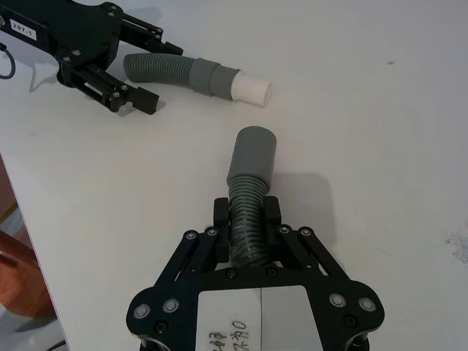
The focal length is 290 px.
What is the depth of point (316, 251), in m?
0.14
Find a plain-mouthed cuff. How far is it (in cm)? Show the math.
Location: (251, 156)
Edge pixels: (232, 153), (274, 161)
Apparent size = √((274 - 232)² + (161 - 153)²) = 43 px
Actual size ≈ 2.6 cm
Distance = focal length · actual size / apparent size = 290 · 2.6 / 43 = 17.5 cm
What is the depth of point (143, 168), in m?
0.20
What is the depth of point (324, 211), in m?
0.18
